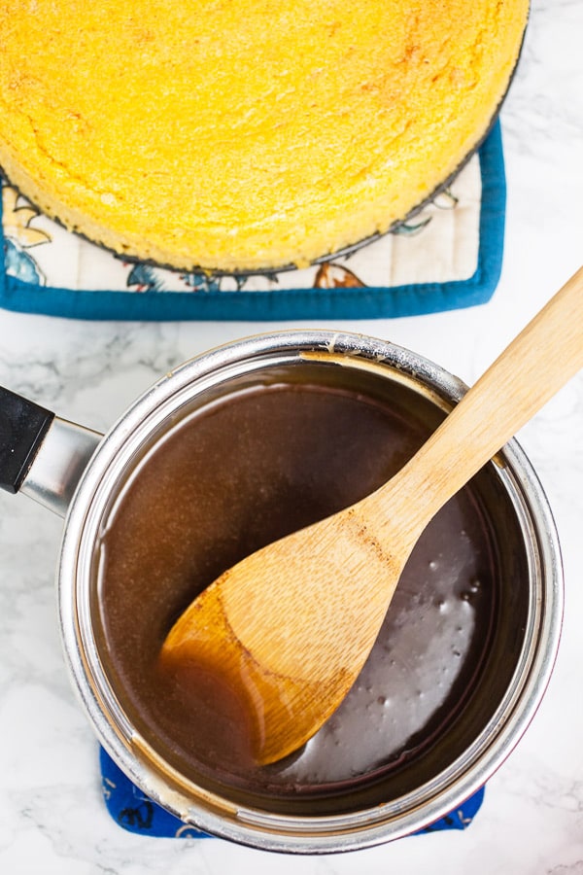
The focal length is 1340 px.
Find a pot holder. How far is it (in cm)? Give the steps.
Position in the image: (170, 826)
Edge pixels: (106, 803), (470, 821)
Apparent span = √((470 - 106)² + (821 - 803)²) = 364 px
True span ≈ 15.3 cm
Depth = focal length · true span / apparent span = 1340 · 15.3 / 364 = 56.3 cm
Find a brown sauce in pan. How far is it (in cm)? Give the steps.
Position in the image: (250, 509)
Edge pixels: (177, 428), (413, 754)
Apparent span = √((413 - 177)² + (754 - 428)²) = 402 px
True span ≈ 14.7 cm
Depth = focal length · true span / apparent span = 1340 · 14.7 / 402 = 49.0 cm
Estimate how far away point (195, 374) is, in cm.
47.5
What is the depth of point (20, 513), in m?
0.574
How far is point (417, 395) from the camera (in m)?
0.486
